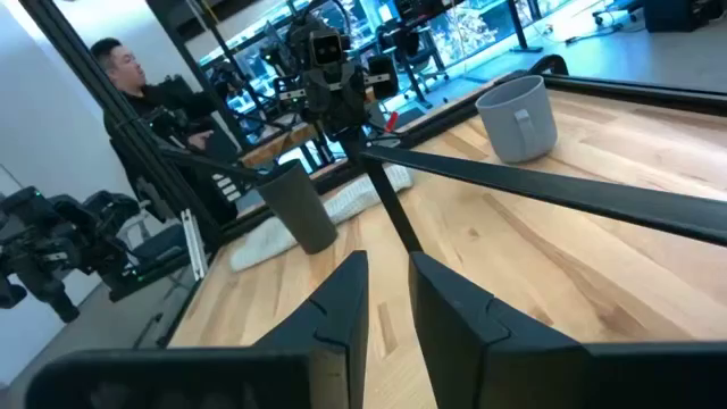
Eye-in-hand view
Query: Determine how far the end effector tips are from the blue-grey mug seen at column 519, row 117. Use centimetres.
Result: That's about 40.0 centimetres.
Query: left/right distance from the fingertips to the black cup seen at column 301, row 207
Use centimetres.
Result: 9.6 centimetres to the left, approximately.
Query: The black cup seen at column 301, row 207: how far in front of the fingers, along the direction the hand points (centimetres)?
Result: The black cup seen at column 301, row 207: 38.9 centimetres.
